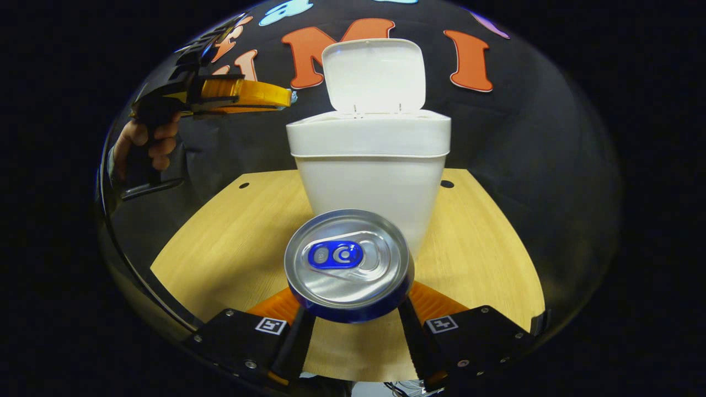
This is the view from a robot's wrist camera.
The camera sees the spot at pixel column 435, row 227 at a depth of 0.394 m.
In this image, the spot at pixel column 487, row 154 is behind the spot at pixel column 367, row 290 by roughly 0.353 m.
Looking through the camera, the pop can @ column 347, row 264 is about 0.089 m away.
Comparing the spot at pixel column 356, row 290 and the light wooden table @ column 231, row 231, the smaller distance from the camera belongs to the spot at pixel column 356, row 290.
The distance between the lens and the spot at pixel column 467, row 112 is 0.366 m.
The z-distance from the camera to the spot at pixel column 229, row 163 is 0.598 m.
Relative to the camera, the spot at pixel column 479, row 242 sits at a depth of 0.338 m.
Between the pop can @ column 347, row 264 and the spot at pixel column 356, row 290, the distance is 0.017 m.
